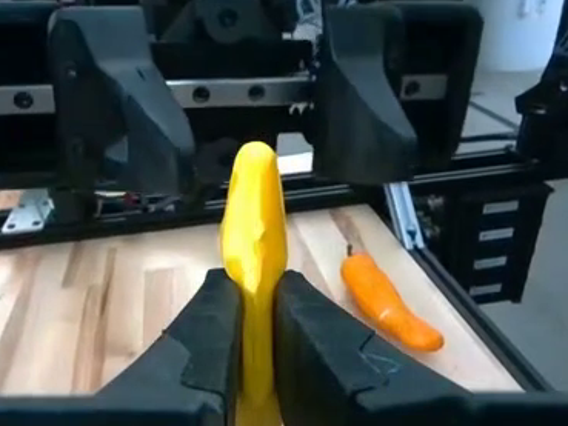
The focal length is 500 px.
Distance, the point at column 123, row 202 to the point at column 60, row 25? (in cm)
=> 48.6 cm
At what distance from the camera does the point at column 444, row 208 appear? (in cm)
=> 66.1 cm
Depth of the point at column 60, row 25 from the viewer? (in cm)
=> 14.0 cm
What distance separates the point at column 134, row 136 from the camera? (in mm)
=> 127 mm
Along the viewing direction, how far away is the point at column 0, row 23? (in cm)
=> 14.3 cm
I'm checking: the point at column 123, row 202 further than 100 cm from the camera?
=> nope
